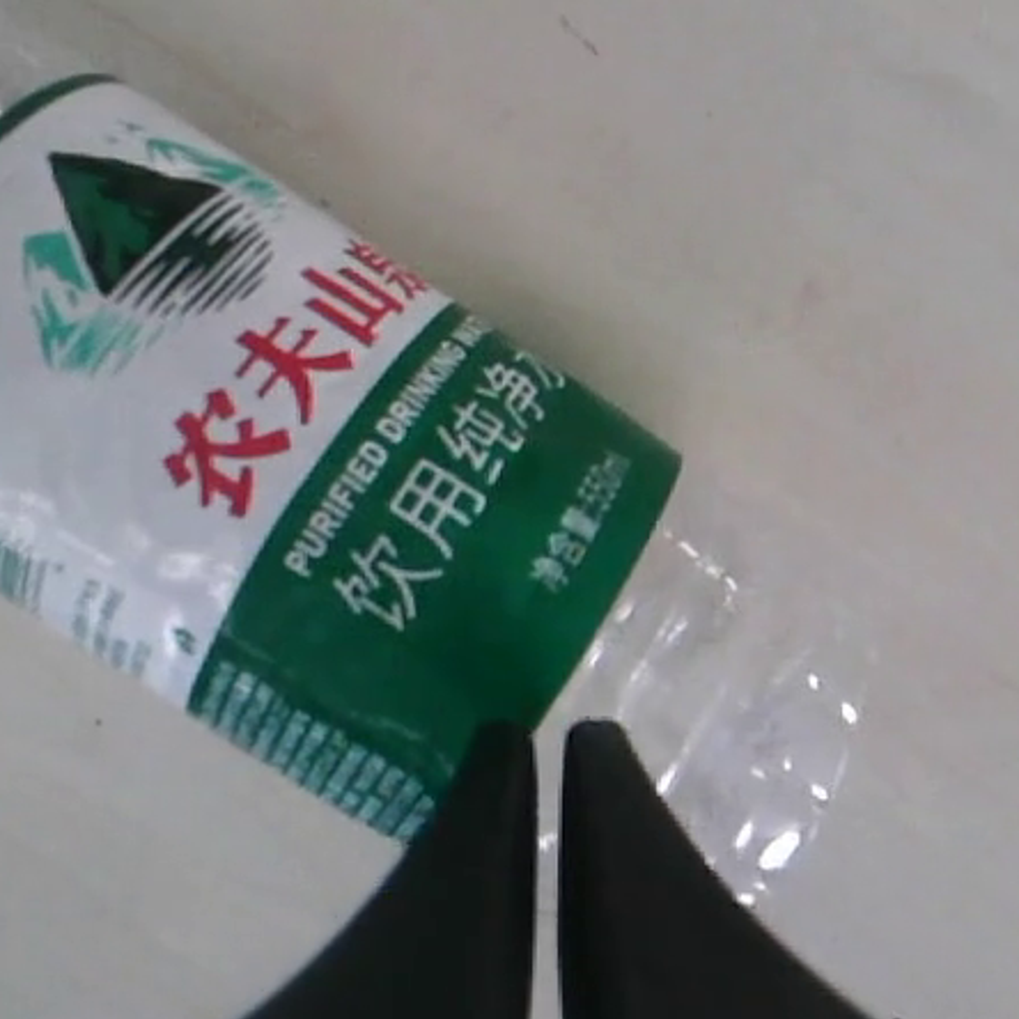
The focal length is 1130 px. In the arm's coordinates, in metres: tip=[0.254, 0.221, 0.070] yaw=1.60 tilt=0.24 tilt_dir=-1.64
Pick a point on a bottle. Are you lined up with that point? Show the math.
Bottle: at (698, 671)
Going straight down, the gripper lands at: (649, 557)
Gap right in the picture ≈ 0.009 m
Gap up in the picture ≈ -0.019 m
Picture right, in the arm's axes = (cos(yaw), sin(yaw)) = (cos(1.60), sin(1.60)) = (-0.029, 1.000)
Picture up, in the arm's axes = (-sin(yaw), cos(yaw)) = (-1.000, -0.029)
Move = gap right × picture right + gap up × picture up = 0.009 × (-0.029, 1.000) + (-0.019) × (-1.000, -0.029) = (0.019, 0.010) m
New position = tip + move = (0.254, 0.221) + (0.019, 0.010) = (0.273, 0.231) m
Length of the move = √(0.019² + 0.010²) = 0.021 m
Lined up (within 0.02 m)? 0.021 ≥ 0.02, so no
